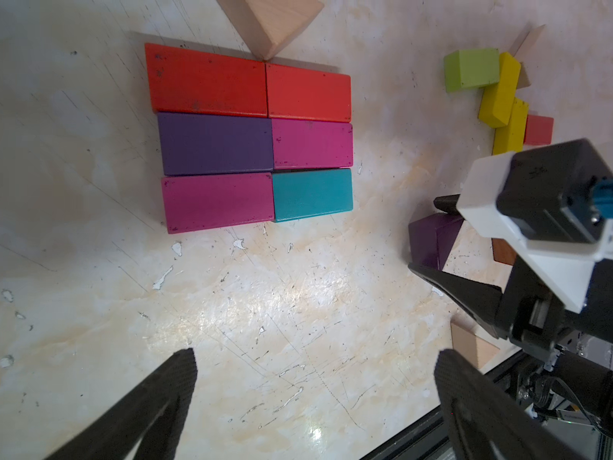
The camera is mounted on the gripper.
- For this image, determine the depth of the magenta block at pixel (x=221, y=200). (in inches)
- 5.8 inches
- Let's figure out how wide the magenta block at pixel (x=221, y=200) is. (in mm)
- 28 millimeters
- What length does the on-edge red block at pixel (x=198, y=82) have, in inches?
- 2.3 inches
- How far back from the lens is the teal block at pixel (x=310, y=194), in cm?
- 17.3 centimeters
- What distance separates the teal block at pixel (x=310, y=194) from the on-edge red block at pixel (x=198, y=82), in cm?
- 8.7 centimeters
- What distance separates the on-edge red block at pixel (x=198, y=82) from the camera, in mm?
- 136 millimeters
